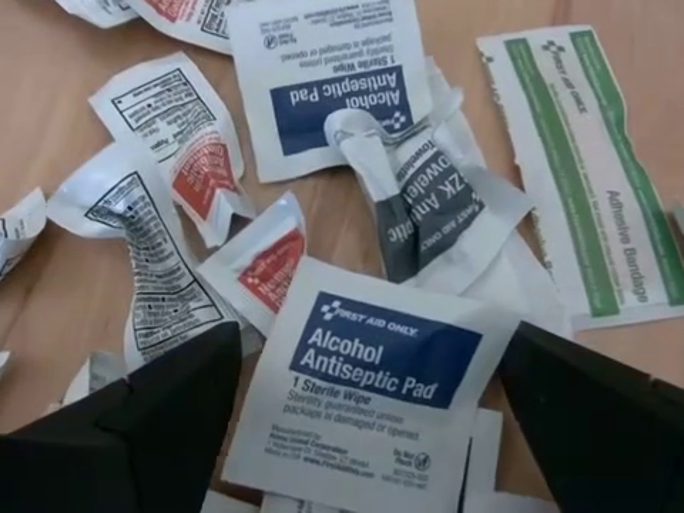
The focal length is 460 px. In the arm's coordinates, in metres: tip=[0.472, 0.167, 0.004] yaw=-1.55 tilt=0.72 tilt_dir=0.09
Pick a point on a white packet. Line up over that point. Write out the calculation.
White packet: at (384, 349)
Where the gripper would land: (367, 335)
Gap right in the image ≈ 0.004 m
Gap up in the image ≈ -0.005 m
Image right, in the arm's axes = (cos(yaw), sin(yaw)) = (cos(-1.55), sin(-1.55)) = (0.021, -1.000)
Image up, in the arm's axes = (-sin(yaw), cos(yaw)) = (1.000, 0.021)
Move = gap right * image right + gap up * image up = 0.004 * (0.021, -1.000) + (-0.005) * (1.000, 0.021) = (-0.005, -0.004) m
Target = tip + move = (0.472, 0.167) + (-0.005, -0.004) = (0.467, 0.163) m
Distance to move = sqrt((-0.005)^2 + (-0.004)^2) = 0.006 m
Lined up before moving (within 0.02 m)? 0.006 < 0.02, so yes
